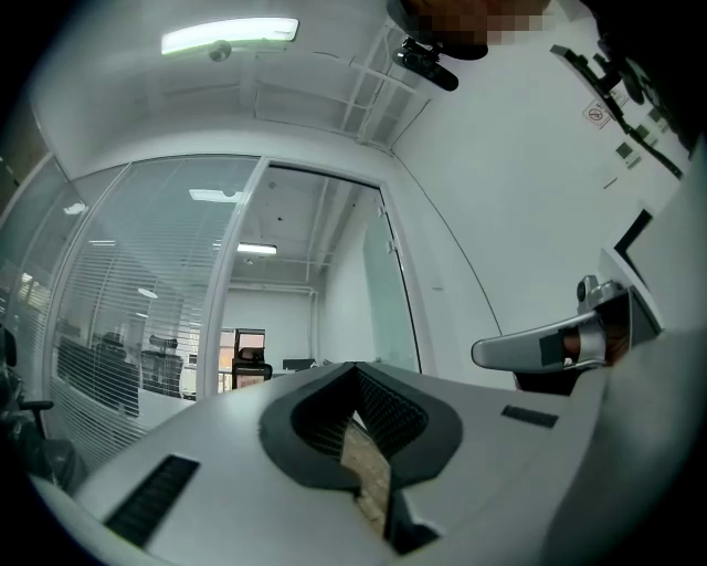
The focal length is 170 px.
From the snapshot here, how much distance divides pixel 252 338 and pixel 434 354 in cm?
461.7

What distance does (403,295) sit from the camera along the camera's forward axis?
3.159ft

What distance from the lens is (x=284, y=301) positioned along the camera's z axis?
14.702ft

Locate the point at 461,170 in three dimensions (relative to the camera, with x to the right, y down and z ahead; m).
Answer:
(0.706, -0.733, 0.859)

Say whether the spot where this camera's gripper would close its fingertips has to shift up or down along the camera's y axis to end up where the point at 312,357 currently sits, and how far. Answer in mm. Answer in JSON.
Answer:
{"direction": "down", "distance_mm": 1959}

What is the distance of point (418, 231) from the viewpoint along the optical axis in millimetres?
1179

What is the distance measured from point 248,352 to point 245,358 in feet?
0.266

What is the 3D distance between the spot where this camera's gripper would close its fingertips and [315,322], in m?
4.713

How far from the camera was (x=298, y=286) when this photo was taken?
14.639 ft

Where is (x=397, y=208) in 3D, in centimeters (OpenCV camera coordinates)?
(33.7, -57.5, 120.6)

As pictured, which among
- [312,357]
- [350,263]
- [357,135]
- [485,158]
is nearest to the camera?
[485,158]

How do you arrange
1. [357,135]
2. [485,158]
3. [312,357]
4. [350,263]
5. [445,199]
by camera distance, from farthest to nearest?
1. [312,357]
2. [350,263]
3. [357,135]
4. [445,199]
5. [485,158]

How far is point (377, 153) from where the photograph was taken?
1604 mm

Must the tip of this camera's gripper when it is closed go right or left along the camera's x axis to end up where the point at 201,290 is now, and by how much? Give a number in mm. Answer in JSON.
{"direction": "left", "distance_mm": 642}

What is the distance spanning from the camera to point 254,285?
405.0 cm

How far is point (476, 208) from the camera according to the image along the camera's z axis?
2.576ft

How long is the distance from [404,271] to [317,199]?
8.322 ft

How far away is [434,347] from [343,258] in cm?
279.6

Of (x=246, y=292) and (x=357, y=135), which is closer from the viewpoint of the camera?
(x=357, y=135)

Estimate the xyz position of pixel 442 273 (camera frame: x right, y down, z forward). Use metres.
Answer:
(0.587, -0.058, 1.022)

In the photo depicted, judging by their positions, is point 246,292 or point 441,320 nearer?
point 441,320

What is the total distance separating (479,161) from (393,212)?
67.8 cm

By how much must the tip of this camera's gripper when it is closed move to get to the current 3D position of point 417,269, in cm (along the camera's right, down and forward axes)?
(38.7, -13.5, 88.6)

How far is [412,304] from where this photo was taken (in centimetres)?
90.2

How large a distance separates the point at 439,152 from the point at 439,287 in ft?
3.483

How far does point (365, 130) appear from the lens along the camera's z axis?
145.8cm

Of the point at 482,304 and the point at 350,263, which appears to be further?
the point at 350,263
